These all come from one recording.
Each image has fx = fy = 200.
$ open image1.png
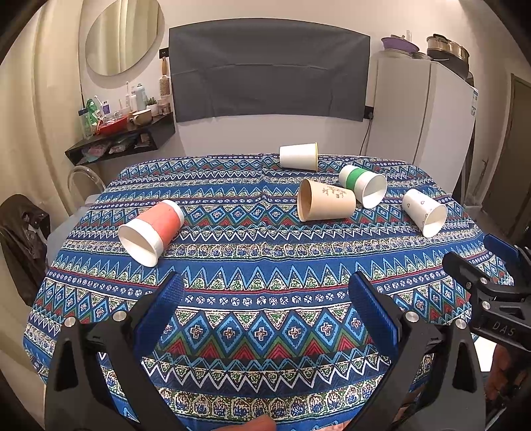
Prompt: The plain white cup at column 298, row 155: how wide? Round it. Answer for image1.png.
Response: Best guess: 0.06m.

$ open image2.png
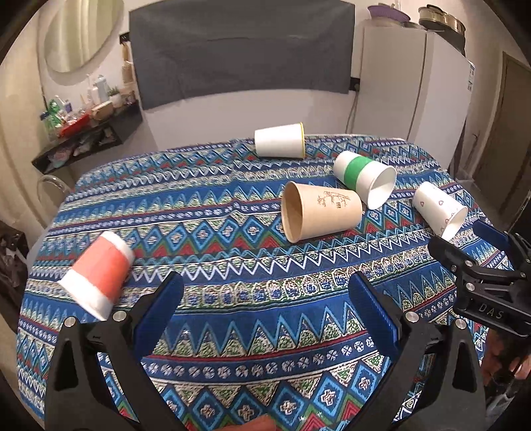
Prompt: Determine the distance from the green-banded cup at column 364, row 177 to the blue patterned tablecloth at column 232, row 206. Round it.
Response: About 0.19m apart.

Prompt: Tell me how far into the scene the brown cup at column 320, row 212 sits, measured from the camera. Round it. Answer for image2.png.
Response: 0.21m or so.

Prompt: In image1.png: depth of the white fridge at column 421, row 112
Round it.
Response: About 0.67m.

